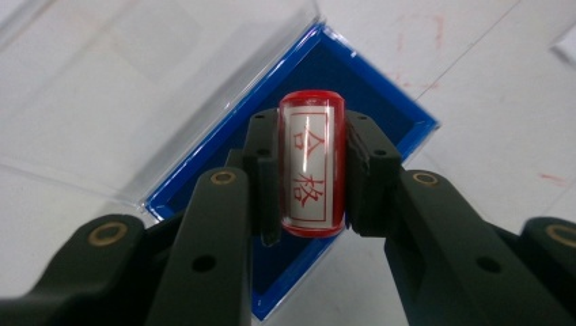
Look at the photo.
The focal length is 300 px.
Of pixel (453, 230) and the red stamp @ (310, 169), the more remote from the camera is the red stamp @ (310, 169).
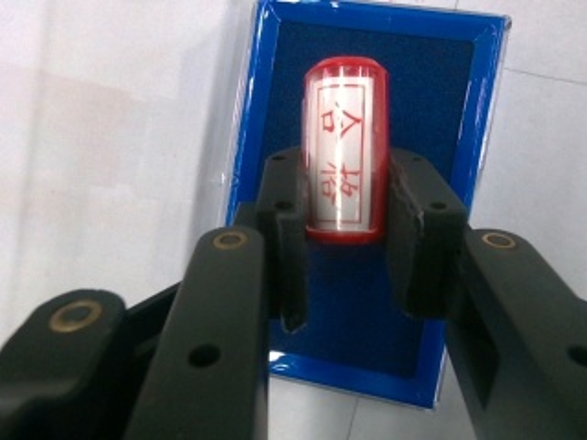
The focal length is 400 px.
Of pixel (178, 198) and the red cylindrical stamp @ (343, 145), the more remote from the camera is pixel (178, 198).
